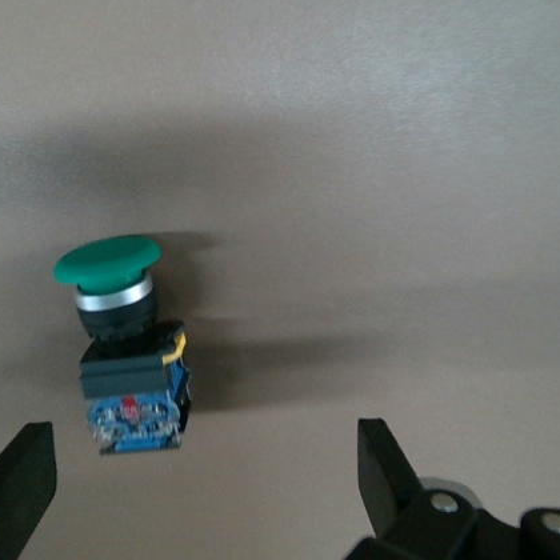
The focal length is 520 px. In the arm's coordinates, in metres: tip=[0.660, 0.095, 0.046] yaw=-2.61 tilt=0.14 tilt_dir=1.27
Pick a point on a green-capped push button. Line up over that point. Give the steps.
Green-capped push button: pixel (124, 340)
Going straight down, the gripper lands at: (227, 355)
Error right in the image ≈ -0.035 m
Error up in the image ≈ 0.017 m
Image right, in the arm's axes = (cos(yaw), sin(yaw)) = (cos(-2.61), sin(-2.61)) = (-0.862, -0.507)
Image up, in the arm's axes = (-sin(yaw), cos(yaw)) = (0.507, -0.862)
Move = error right * image right + error up * image up = -0.035 * (-0.862, -0.507) + 0.017 * (0.507, -0.862) = (0.039, 0.003) m
New position = tip + move = (0.660, 0.095) + (0.039, 0.003) = (0.699, 0.098) m
Length of the move = sqrt(0.039^2 + 0.003^2) = 0.039 m
Already lined up (within 0.02 m)? 0.039 >= 0.02, so no
